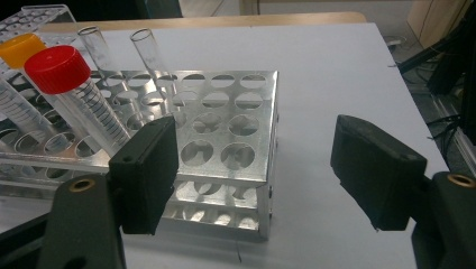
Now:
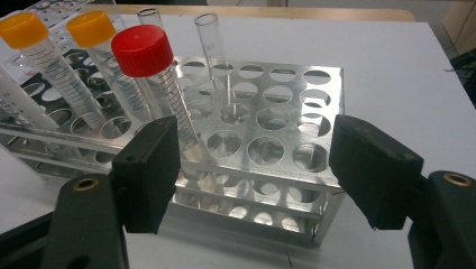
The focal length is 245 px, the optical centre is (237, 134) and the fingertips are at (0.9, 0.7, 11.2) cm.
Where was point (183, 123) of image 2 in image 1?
[115, 132]
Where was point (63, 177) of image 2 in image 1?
[20, 197]
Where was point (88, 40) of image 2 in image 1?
[16, 62]
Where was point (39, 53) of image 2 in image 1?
out of view
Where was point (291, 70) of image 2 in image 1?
[230, 75]
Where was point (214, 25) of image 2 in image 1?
[150, 39]
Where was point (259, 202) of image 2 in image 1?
[211, 203]
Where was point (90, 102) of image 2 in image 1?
[37, 120]
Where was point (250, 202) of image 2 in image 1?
[206, 204]
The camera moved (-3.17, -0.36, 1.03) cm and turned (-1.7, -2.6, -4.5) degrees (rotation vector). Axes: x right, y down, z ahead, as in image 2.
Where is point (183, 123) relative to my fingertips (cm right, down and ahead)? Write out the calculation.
Same point in image 1: (115, 132)
Lens distortion: small
Without the rotation = (115, 132) rotated by (1.7, 2.6, 4.5) degrees = (129, 116)
Parallax in x = 129 − 183 = -54 px
Pixels from centre = 129 − 237 = -108 px
Depth = (focal length × move right − pixels from centre × move ahead) / parallax = (245 × (-3.17) − (-108) × 1.03) / (-54) = (-776.65 − (-111.24)) / (-54) = -665.41 / (-54) = 12.3 cm
Right of the camera = (x − centre x) × depth / focal length = (183 − 237) × 12.3 / 245 = -2.7 cm
Down from the camera = (y − centre y) × depth / focal length = (123 − 134) × 12.3 / 245 = -0.6 cm
Offset = (right, down, depth) − fingertips = (-2.7, -0.6, 12.3) − (0.9, 0.7, 11.2) = (-3.6, -1.3, 1.1) cm
If I closed now, would that point be between the fingertips? maybe
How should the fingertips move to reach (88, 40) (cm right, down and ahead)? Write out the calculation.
Same point in image 1: (16, 62)
Lens distortion: small
Without the rotation = (16, 62) rotated by (1.7, 2.6, 4.5) degrees = (40, 41)
Parallax in x = 40 − 88 = -48 px
Pixels from centre = 40 − 237 = -197 px
Depth = (focal length × move right − pixels from centre × move ahead) / parallax = (245 × (-3.17) − (-197) × 1.03) / (-48) = (-776.65 − (-202.91)) / (-48) = -573.74 / (-48) = 12.0 cm
Right of the camera = (x − centre x) × depth / focal length = (88 − 237) × 12.0 / 245 = -7.3 cm
Down from the camera = (y − centre y) × depth / focal length = (40 − 134) × 12.0 / 245 = -4.6 cm
Offset = (right, down, depth) − fingertips = (-7.3, -4.6, 12.0) − (0.9, 0.7, 11.2) = (-8.2, -5.3, 0.8) cm
If I closed now, would that point be between the fingertips? no
